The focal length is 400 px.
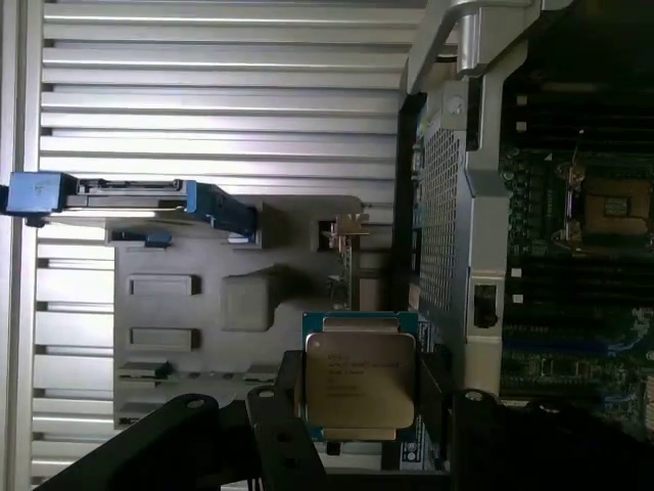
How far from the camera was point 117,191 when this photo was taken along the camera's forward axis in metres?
0.202

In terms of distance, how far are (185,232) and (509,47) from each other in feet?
0.906

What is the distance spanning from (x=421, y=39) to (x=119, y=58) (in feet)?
0.900

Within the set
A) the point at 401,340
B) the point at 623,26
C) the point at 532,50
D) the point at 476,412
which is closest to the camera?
the point at 476,412

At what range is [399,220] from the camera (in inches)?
13.12

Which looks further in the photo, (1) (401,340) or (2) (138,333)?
(2) (138,333)

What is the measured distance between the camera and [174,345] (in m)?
0.343

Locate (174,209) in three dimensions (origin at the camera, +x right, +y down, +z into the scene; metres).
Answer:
(-0.077, -0.021, 0.203)

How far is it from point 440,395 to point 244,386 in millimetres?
252

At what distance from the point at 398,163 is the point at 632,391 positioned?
10.68 inches

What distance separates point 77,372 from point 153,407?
0.085 m

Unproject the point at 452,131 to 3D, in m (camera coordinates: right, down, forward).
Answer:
(0.070, -0.066, 0.223)

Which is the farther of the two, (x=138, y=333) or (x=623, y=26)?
(x=138, y=333)

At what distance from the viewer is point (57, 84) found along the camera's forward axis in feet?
1.191

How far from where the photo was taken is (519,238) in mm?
332

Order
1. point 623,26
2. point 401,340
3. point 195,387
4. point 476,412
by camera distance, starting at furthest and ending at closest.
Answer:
point 195,387
point 623,26
point 401,340
point 476,412

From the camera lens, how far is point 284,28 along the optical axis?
354mm

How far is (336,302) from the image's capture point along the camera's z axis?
304 mm

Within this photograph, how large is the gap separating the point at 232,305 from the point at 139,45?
0.934ft

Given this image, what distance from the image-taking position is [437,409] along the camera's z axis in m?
0.114

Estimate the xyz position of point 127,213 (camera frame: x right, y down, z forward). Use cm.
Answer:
(-10.1, -1.9, 20.3)

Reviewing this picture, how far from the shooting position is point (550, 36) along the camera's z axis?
0.245 m

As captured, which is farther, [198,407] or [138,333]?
[138,333]
